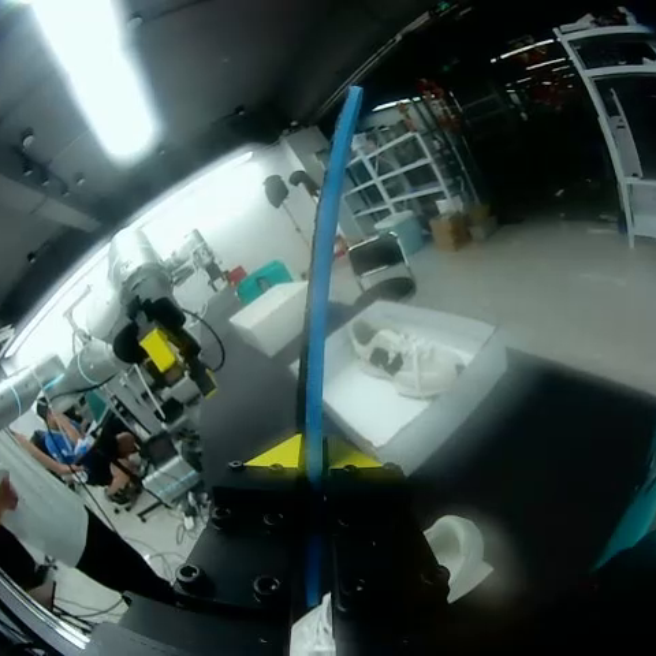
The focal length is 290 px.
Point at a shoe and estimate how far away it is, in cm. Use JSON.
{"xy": [422, 368], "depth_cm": 48.7}
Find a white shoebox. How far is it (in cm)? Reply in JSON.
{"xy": [379, 420], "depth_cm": 52.2}
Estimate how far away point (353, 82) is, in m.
3.009
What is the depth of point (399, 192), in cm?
369.3
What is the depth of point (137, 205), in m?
3.572
